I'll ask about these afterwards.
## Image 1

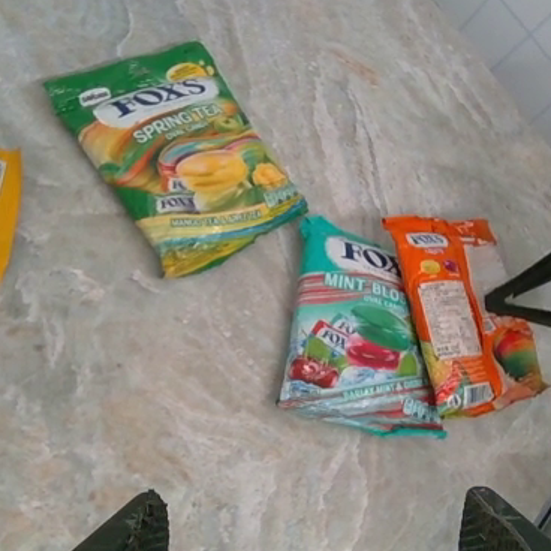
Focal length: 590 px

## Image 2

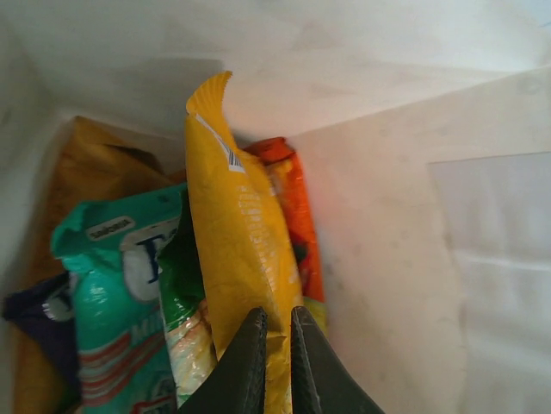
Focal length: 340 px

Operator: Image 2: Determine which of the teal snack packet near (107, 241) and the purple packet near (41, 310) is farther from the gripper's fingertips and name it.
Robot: The purple packet.
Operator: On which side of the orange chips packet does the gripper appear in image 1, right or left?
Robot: Left.
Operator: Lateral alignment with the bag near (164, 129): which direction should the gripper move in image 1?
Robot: Left.
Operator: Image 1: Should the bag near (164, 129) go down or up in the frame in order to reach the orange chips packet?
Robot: Down.
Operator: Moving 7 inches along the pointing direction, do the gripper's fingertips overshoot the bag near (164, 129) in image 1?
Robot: No.
